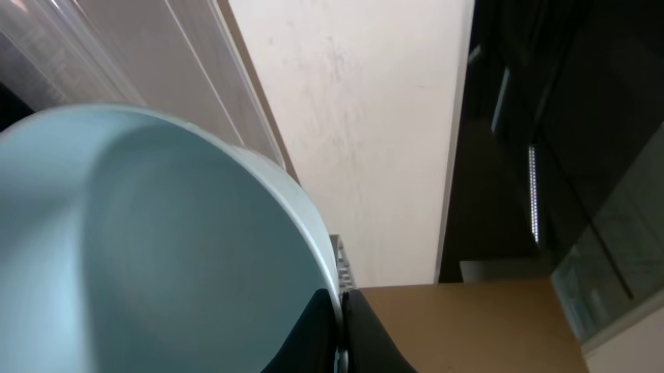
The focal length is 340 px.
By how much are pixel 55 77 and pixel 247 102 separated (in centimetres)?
13.8

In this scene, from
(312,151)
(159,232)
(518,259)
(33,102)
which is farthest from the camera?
(518,259)

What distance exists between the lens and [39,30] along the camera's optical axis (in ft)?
0.693

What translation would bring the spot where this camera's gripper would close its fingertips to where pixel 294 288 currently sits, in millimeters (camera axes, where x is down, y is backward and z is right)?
(5, -33, -14)

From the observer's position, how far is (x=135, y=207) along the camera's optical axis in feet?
0.435

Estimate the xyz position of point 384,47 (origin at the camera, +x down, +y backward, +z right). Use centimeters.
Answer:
(-23.3, -55.9, 8.3)

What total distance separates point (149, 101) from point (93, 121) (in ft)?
0.772

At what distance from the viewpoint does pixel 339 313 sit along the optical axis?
0.250 ft

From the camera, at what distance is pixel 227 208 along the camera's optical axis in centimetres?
12.9

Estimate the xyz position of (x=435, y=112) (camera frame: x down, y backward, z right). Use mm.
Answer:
(-148, -662, 198)

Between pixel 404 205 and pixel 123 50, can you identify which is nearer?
pixel 123 50

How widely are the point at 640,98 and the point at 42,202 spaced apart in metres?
1.969

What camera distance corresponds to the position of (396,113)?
0.663 meters

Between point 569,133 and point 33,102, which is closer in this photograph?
point 33,102

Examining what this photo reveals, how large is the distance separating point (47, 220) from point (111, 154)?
0.035 m

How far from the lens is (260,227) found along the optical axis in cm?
12.8

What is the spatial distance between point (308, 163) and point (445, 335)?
2.649 feet

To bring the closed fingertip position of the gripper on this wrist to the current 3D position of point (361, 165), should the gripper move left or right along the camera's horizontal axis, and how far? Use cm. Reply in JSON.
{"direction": "right", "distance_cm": 6.3}

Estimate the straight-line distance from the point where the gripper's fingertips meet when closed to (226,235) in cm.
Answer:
5.9

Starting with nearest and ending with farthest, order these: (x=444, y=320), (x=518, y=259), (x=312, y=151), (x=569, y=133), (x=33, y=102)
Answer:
(x=33, y=102) → (x=312, y=151) → (x=444, y=320) → (x=569, y=133) → (x=518, y=259)

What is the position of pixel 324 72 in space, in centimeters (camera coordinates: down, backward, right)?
(-20.3, -59.3, -1.8)

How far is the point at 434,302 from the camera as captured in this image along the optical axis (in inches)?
48.26

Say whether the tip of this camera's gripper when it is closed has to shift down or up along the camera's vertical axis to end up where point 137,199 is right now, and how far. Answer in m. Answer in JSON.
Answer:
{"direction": "up", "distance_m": 0.029}

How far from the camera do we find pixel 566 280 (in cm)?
213.0

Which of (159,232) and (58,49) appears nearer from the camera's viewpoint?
(159,232)

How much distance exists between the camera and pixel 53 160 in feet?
0.359

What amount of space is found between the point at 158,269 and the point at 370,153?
63.7 centimetres
